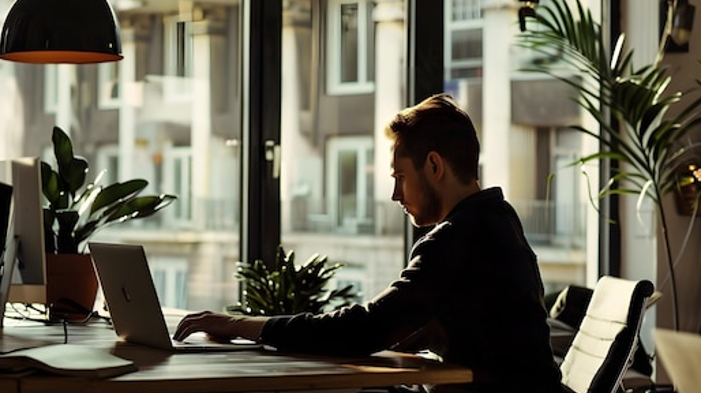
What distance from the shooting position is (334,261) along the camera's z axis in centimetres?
546

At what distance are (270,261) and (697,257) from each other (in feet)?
7.24

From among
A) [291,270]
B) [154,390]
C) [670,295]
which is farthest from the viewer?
[670,295]

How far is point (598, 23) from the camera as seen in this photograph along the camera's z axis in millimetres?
6260

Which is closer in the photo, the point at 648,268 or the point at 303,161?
the point at 303,161

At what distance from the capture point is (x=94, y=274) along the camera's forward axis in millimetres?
3840

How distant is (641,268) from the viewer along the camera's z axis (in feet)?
20.8

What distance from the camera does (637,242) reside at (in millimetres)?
6371

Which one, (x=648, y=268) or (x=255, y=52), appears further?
(x=648, y=268)

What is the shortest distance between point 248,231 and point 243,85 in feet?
1.85

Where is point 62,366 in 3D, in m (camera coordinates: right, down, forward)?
(-0.52, 0.30, 2.41)

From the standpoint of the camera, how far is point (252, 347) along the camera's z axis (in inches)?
117

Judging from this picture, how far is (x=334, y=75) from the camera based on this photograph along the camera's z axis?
5435mm

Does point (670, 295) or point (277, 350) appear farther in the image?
point (670, 295)

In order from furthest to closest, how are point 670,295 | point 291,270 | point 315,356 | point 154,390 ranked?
point 670,295 > point 291,270 > point 315,356 > point 154,390

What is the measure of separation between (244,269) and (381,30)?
1.24m

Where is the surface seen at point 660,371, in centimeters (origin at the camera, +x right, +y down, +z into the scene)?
(142, 80, 622)

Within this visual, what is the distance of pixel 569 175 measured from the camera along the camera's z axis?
245 inches

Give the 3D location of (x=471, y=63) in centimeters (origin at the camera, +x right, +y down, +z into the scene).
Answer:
(53, -58, 589)

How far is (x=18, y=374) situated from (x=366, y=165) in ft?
10.6

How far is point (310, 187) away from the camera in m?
5.37

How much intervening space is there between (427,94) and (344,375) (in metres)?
3.19

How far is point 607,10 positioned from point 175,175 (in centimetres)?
243
